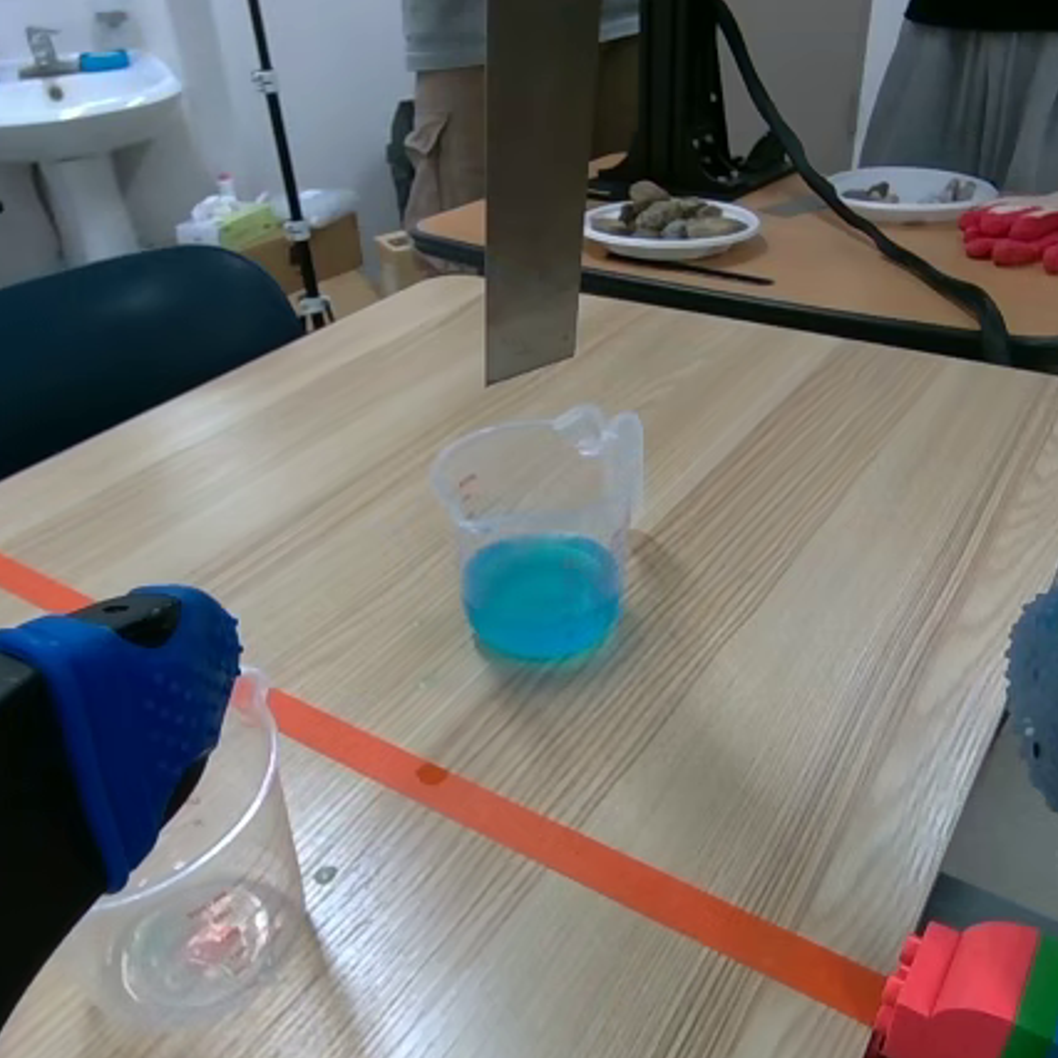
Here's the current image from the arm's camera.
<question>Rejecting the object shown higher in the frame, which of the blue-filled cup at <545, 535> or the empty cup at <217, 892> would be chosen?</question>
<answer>the empty cup</answer>
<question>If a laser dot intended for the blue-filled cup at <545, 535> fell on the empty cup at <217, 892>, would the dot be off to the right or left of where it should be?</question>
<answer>left</answer>
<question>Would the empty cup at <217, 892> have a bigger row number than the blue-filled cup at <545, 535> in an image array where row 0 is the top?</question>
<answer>yes</answer>
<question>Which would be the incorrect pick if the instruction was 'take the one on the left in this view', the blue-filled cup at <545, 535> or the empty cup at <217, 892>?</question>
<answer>the blue-filled cup</answer>
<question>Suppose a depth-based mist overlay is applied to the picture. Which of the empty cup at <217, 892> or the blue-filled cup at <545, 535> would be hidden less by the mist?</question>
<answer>the empty cup</answer>
